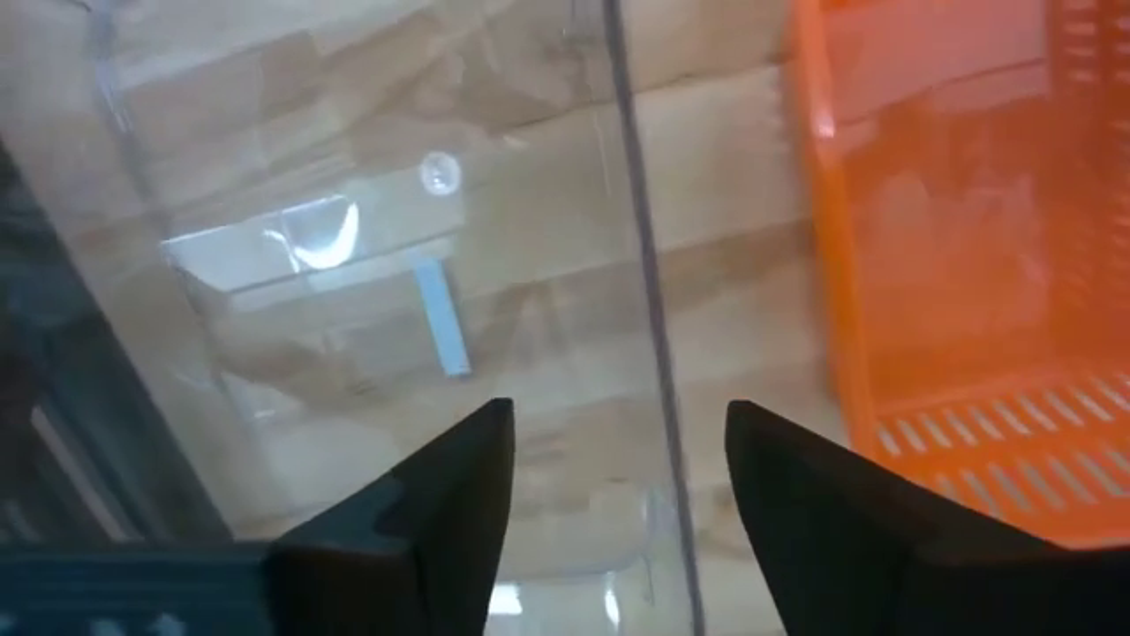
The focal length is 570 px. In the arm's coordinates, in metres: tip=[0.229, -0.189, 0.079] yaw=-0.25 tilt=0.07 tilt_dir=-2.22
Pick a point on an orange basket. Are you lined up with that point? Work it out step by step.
Orange basket: pixel (966, 90)
Spot straight below the gripper: (608, 273)
Offset right in the image: about 0.101 m
Offset up in the image: about 0.057 m
Image right, in the arm's axes = (cos(yaw), sin(yaw)) = (cos(-0.25), sin(-0.25)) = (0.969, -0.247)
Image up, in the arm's axes = (-sin(yaw), cos(yaw)) = (0.247, 0.969)
Move = offset right * image right + offset up * image up = 0.101 * (0.969, -0.247) + 0.057 * (0.247, 0.969) = (0.112, 0.030) m
New position = tip + move = (0.229, -0.189) + (0.112, 0.030) = (0.341, -0.159) m
Length of the move = sqrt(0.112^2 + 0.030^2) = 0.116 m
Lined up (within 0.02 m)? 0.116 >= 0.02, so no
